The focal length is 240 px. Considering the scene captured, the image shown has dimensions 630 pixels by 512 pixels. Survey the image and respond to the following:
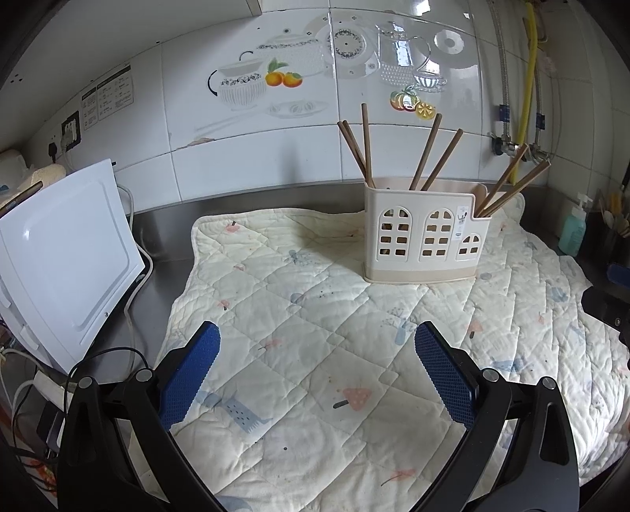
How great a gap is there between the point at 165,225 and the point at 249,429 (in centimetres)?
43.4

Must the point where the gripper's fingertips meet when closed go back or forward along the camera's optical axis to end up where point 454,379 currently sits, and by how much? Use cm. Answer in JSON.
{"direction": "back", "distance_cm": 6.9}

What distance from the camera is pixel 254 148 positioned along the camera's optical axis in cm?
40.4

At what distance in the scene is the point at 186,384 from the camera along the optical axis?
6.7 cm

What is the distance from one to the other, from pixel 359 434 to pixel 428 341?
0.483ft

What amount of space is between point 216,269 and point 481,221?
43.8 centimetres

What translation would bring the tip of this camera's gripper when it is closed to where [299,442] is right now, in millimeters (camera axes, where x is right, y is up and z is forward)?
(-16, -128, 32)

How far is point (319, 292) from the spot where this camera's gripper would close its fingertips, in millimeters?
209

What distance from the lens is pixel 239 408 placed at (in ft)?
0.630

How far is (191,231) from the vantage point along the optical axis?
433 mm

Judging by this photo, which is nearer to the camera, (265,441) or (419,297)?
(265,441)

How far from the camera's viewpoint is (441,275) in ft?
1.093

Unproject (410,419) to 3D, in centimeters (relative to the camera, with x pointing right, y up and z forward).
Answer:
(8.5, -14.9, 17.1)

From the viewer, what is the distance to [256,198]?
428 mm

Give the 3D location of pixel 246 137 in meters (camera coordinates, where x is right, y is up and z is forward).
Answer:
(-0.128, 0.213, 0.391)

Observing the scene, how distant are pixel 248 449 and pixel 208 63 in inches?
21.94

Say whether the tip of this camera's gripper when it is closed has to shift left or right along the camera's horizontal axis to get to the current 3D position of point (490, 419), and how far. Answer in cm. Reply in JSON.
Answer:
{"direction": "right", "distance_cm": 4.4}

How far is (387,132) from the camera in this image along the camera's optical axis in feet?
1.330

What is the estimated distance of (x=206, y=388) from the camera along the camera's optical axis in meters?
0.210

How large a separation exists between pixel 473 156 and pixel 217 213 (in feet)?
1.844

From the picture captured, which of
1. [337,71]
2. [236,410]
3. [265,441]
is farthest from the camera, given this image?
[337,71]

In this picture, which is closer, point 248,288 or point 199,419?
point 199,419

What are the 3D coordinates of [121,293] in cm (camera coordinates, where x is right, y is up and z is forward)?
(-36.0, -7.0, 33.3)

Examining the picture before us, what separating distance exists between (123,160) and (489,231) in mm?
840

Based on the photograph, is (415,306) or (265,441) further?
(415,306)

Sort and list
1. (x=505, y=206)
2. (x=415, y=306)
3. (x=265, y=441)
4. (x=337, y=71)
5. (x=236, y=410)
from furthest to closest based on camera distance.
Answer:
(x=505, y=206), (x=337, y=71), (x=415, y=306), (x=236, y=410), (x=265, y=441)

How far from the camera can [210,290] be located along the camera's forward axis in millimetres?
356
